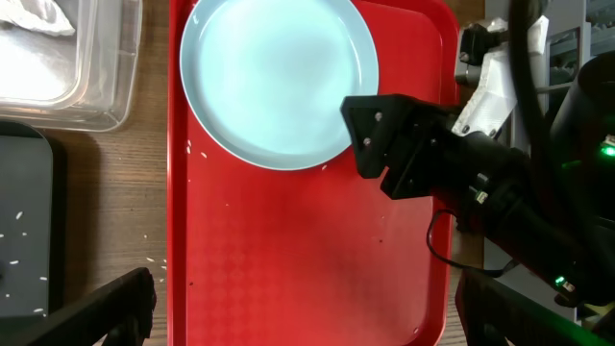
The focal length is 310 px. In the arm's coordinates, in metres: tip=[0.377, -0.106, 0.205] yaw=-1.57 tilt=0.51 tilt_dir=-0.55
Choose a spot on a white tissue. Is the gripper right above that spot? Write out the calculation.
White tissue: at (36, 14)
Going straight down, the gripper lands at: (245, 202)
Gap right in the image: about -0.154 m
Gap up in the image: about 0.146 m
Image right, in the arm's axes = (cos(yaw), sin(yaw)) = (cos(-1.57), sin(-1.57)) = (0.001, -1.000)
Image up, in the arm's axes = (-sin(yaw), cos(yaw)) = (1.000, 0.001)
Move = gap right * image right + gap up * image up = -0.154 * (0.001, -1.000) + 0.146 * (1.000, 0.001) = (0.146, 0.154) m
New position = tip + move = (0.377, -0.106) + (0.146, 0.154) = (0.523, 0.048) m
Length of the move = sqrt(0.146^2 + 0.154^2) = 0.212 m
Lined up (within 0.02 m)? 0.212 >= 0.02, so no
